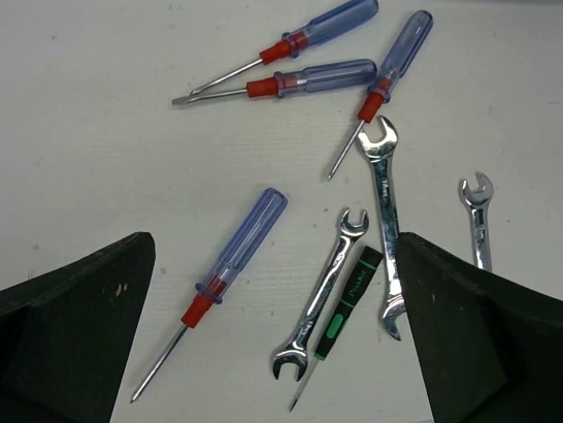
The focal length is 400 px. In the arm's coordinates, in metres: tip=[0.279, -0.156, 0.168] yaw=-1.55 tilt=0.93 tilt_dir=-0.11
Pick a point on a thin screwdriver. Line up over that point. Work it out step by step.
Thin screwdriver: at (267, 210)
Spot straight below the gripper: (246, 224)
Gap right in the image ~ 0.016 m
Gap up in the image ~ 0.010 m
Image right, in the arm's axes = (cos(yaw), sin(yaw)) = (cos(-1.55), sin(-1.55)) = (0.021, -1.000)
Image up, in the arm's axes = (-sin(yaw), cos(yaw)) = (1.000, 0.021)
Move = gap right * image right + gap up * image up = 0.016 * (0.021, -1.000) + 0.010 * (1.000, 0.021) = (0.010, -0.016) m
Target = tip + move = (0.279, -0.156) + (0.010, -0.016) = (0.289, -0.172) m
Distance to move = sqrt(0.010**2 + (-0.016)**2) = 0.019 m
Already lined up (within 0.02 m)? 0.019 < 0.02, so yes
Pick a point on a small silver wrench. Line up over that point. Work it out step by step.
Small silver wrench: at (294, 351)
Spot straight below the gripper: (246, 224)
Gap right in the image ~ 0.039 m
Gap up in the image ~ -0.101 m
Image right, in the arm's axes = (cos(yaw), sin(yaw)) = (cos(-1.55), sin(-1.55)) = (0.021, -1.000)
Image up, in the arm's axes = (-sin(yaw), cos(yaw)) = (1.000, 0.021)
Move = gap right * image right + gap up * image up = 0.039 * (0.021, -1.000) + (-0.101) * (1.000, 0.021) = (-0.100, -0.041) m
Target = tip + move = (0.279, -0.156) + (-0.100, -0.041) = (0.179, -0.197) m
Distance to move = sqrt((-0.100)**2 + (-0.041)**2) = 0.108 m
Already lined up (within 0.02 m)? 0.108 >= 0.02, so no
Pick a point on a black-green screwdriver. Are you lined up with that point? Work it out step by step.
Black-green screwdriver: at (367, 263)
Spot straight below the gripper: (246, 224)
Gap right in the image ~ 0.094 m
Gap up in the image ~ -0.031 m
Image right, in the arm's axes = (cos(yaw), sin(yaw)) = (cos(-1.55), sin(-1.55)) = (0.021, -1.000)
Image up, in the arm's axes = (-sin(yaw), cos(yaw)) = (1.000, 0.021)
Move = gap right * image right + gap up * image up = 0.094 * (0.021, -1.000) + (-0.031) * (1.000, 0.021) = (-0.029, -0.095) m
Target = tip + move = (0.279, -0.156) + (-0.029, -0.095) = (0.250, -0.251) m
Distance to move = sqrt((-0.029)**2 + (-0.095)**2) = 0.099 m
Lined up (within 0.02 m)? 0.099 >= 0.02, so no
